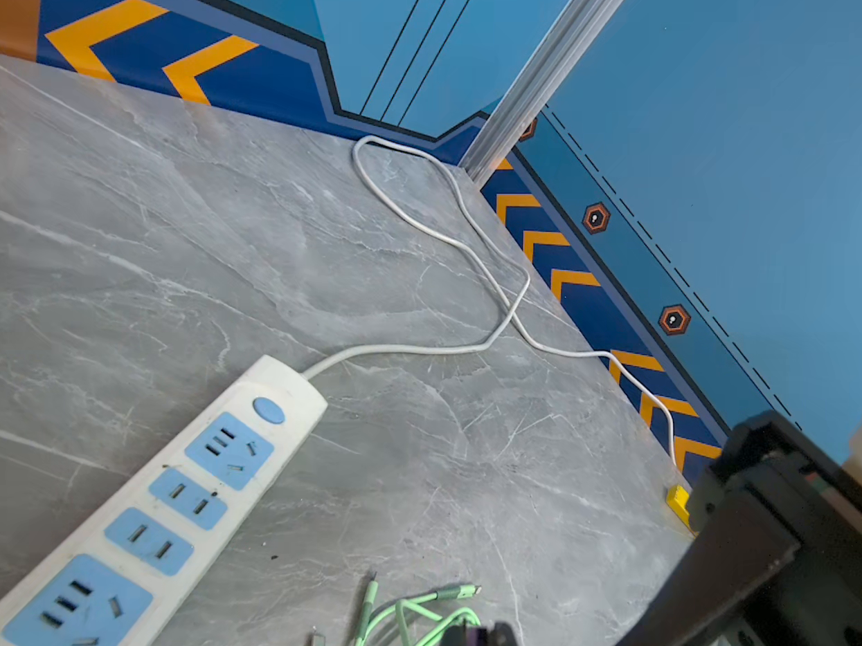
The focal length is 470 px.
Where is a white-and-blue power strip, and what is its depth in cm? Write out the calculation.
Pixel: (139, 546)
Opposite edges: (88, 517), (177, 609)
Apparent span = sqrt((177 - 88)^2 + (609 - 517)^2) = 128 px
Real span: about 5.2 cm
Distance = focal length * real span / apparent span = 470 * 5.2 / 128 = 19.1 cm
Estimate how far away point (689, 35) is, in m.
0.646
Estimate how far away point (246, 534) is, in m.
0.262
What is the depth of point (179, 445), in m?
0.237
